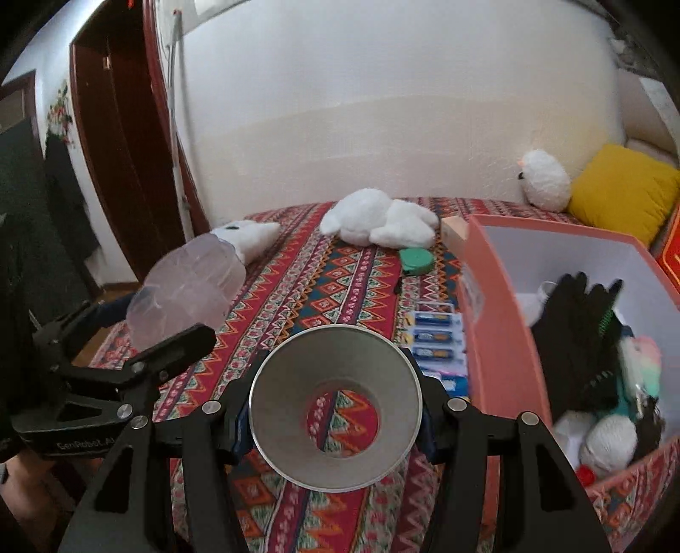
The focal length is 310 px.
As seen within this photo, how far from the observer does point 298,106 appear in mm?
669

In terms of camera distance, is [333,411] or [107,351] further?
[107,351]

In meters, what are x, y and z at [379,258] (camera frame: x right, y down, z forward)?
(0.080, -0.051, 0.440)

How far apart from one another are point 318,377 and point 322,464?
3.2 cm

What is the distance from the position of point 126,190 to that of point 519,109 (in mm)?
1879

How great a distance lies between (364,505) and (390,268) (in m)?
0.334

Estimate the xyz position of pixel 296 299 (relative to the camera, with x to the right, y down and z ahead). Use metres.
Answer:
(-0.051, 0.016, 0.390)

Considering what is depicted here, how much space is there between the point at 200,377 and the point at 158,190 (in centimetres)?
127.5

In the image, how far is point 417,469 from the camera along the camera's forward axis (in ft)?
0.582

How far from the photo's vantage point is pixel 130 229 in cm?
130.7

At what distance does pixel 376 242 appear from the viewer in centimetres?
43.8

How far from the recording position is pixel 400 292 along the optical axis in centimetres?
36.3

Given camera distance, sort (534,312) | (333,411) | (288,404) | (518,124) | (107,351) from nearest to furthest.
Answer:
(288,404) < (333,411) < (534,312) < (107,351) < (518,124)

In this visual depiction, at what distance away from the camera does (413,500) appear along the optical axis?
0.513ft

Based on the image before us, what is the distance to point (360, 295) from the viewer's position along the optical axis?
0.374 m

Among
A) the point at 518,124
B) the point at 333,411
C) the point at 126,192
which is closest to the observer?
the point at 333,411

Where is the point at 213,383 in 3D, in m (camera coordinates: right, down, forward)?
(-0.142, 0.114, 0.285)

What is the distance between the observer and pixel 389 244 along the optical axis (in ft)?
1.429

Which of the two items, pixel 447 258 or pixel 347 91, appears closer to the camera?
pixel 447 258

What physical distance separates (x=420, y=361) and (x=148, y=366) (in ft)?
0.825

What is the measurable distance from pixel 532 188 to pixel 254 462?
85.3 cm

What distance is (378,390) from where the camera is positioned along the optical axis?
0.285ft

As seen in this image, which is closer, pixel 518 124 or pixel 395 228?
pixel 395 228
